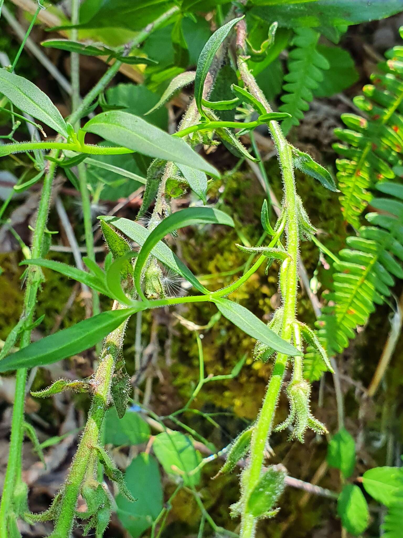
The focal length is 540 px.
| true distance the fern leaflet located at (302, 76) to the narrow green leaf located at (146, 139) | 6.2 inches |
| viewer distance to the fern leaflet located at (302, 76) | 10.1 inches |
| which farther the spot at (230, 386) vs the narrow green leaf located at (146, 139) | the spot at (230, 386) |
| which nearer the spot at (140, 325) vs the spot at (94, 326) | the spot at (94, 326) |
| depth to the spot at (392, 92) | 9.9 inches |
